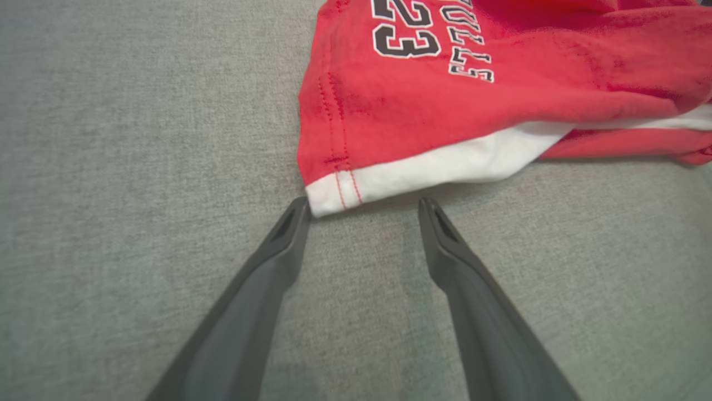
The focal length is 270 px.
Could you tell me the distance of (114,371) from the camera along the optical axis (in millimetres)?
73

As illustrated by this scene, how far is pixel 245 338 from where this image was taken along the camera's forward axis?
2.38 inches

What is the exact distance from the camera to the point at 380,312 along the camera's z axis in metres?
0.10

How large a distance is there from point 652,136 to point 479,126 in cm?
13.5

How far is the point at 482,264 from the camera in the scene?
7.5 cm

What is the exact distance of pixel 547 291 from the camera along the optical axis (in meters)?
0.11

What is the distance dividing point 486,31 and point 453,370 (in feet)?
0.53

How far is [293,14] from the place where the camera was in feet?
0.53

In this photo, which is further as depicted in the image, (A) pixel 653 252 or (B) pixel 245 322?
(A) pixel 653 252

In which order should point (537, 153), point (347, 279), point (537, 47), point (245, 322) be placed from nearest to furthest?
point (245, 322) < point (347, 279) < point (537, 153) < point (537, 47)

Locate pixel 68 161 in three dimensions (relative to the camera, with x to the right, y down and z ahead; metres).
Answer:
(-0.103, -0.011, 0.094)

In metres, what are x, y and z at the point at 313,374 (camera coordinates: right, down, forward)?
(-0.013, 0.057, 0.084)

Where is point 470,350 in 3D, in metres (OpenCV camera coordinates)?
(0.027, 0.037, 0.063)

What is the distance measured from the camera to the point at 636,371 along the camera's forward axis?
0.11 meters

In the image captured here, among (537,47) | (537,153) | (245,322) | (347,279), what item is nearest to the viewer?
(245,322)

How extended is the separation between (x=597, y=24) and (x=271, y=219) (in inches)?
8.28

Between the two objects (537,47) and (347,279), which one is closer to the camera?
(347,279)

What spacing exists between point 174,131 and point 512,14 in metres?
0.18

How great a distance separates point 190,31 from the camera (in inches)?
5.40

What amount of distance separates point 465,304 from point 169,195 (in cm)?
10.1

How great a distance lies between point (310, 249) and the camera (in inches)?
3.89

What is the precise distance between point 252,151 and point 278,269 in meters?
0.06

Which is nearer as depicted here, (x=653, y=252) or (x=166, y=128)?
(x=166, y=128)
